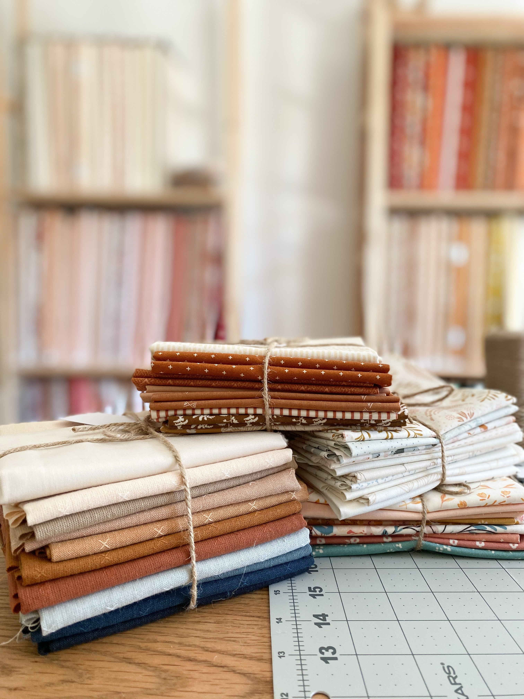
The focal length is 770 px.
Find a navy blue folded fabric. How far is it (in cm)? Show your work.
Location: (161, 598)
Opposite edges: (35, 642), (310, 548)
Span in pixels = √((310 − 35)² + (642 − 548)²) = 291 px
True span ≈ 15.6 cm
Distance = focal length × true span ÷ span in pixels = 770 × 15.6 ÷ 291 = 41.3 cm
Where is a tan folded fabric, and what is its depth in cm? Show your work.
Location: (140, 488)
Opposite edges: (4, 516), (291, 455)
Span in pixels = √((291 − 4)² + (516 − 455)²) = 293 px
True span ≈ 15.8 cm
Distance = focal length × true span ÷ span in pixels = 770 × 15.8 ÷ 293 = 41.5 cm
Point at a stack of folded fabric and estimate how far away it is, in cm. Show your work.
Location: (286, 375)
Opposite edges: (135, 384), (388, 388)
Span in pixels = √((388 − 135)² + (388 − 384)²) = 253 px
True span ≈ 15.5 cm
Distance = focal length × true span ÷ span in pixels = 770 × 15.5 ÷ 253 = 47.2 cm
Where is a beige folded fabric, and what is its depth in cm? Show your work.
Location: (178, 508)
Opposite edges: (17, 552), (297, 481)
Span in pixels = √((297 − 17)² + (552 − 481)²) = 289 px
True span ≈ 16.7 cm
Distance = focal length × true span ÷ span in pixels = 770 × 16.7 ÷ 289 = 44.5 cm
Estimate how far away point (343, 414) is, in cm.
47.2
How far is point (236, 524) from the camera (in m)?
0.45
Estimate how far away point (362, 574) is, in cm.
47.2
